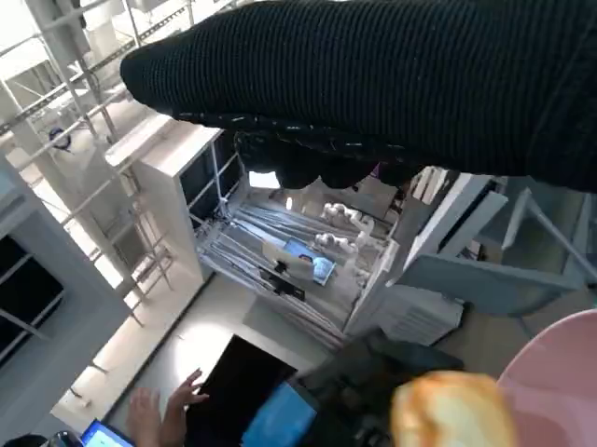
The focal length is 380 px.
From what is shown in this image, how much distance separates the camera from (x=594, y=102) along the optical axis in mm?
68

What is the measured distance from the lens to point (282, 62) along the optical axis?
9.0 cm

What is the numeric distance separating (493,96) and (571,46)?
0.014 meters

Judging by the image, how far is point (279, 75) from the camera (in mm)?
91

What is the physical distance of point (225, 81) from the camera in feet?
0.311

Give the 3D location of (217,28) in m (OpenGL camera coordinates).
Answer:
(-0.020, 0.049, -0.094)

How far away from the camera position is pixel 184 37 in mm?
97

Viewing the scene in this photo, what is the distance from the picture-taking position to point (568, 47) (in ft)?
0.220

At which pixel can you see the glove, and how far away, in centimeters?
(392, 84), 8.4 centimeters

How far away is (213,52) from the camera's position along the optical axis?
9.4cm

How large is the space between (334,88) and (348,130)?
1.1cm

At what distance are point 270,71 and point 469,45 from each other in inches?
1.75

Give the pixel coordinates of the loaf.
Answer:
[452, 410]

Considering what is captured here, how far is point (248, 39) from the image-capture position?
0.302 feet

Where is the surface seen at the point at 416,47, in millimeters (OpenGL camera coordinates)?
(26, 37, -80)

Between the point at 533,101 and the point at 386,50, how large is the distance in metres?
0.031
